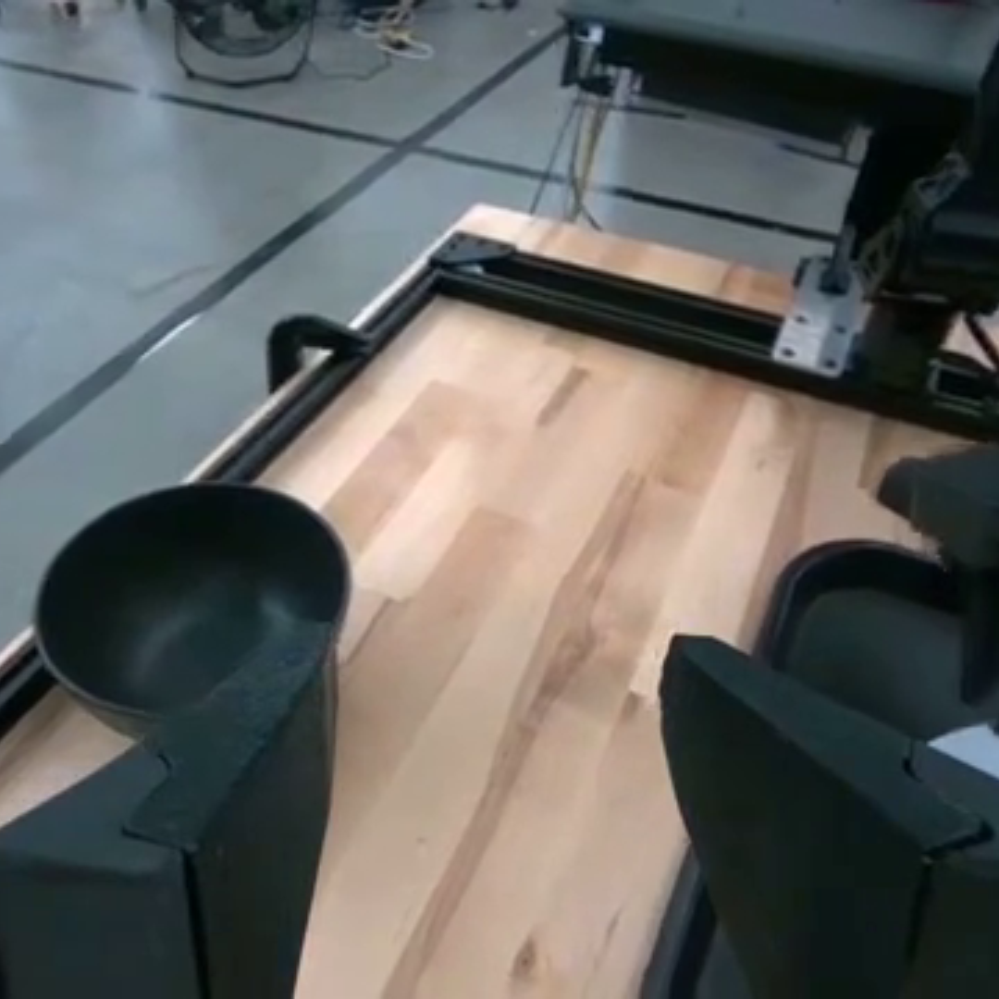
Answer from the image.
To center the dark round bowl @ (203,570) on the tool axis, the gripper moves 12.9 cm left and 14.4 cm down.
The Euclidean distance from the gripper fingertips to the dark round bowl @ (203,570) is 40.2 cm.
